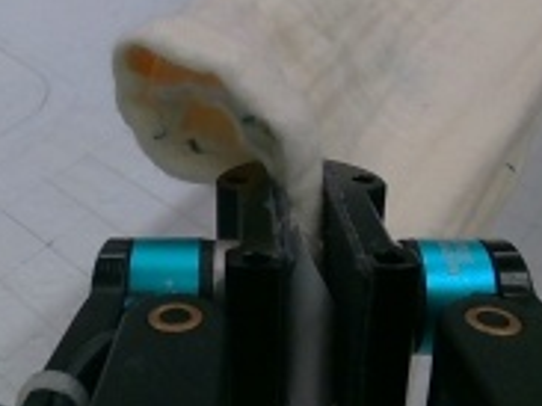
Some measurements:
Operator: How far apart, point to point, are the cream cloth at (433, 40) and pixel (362, 327)? I need it in cm.
Robot: Between the cream cloth at (433, 40) and pixel (362, 327), the distance is 11.9 centimetres.
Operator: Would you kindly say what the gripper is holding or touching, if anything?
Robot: The gripper is pinching a piece of cream fabric between its jaws.
Operator: distance from camera to pixel (87, 105)? I need it in cm.
Robot: The camera sees pixel (87, 105) at a depth of 25.8 centimetres.
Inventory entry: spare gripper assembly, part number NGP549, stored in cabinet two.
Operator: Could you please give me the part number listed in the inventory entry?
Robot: Part number NGP549
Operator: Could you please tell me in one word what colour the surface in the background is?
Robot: White
Operator: Where along the depth axis is pixel (90, 108), counting from the camera? I need it in cm.
Robot: The z-distance from the camera to pixel (90, 108) is 25.8 centimetres.
Operator: I'd like the distance from the camera to the cream cloth at (433, 40). I need it in cm.
Robot: From the look of it, the cream cloth at (433, 40) is 17.7 centimetres from the camera.
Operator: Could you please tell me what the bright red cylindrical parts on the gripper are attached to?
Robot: The cylindrical parts are turquoise blue rather than red, and they are attached to the black parts of the gripper.
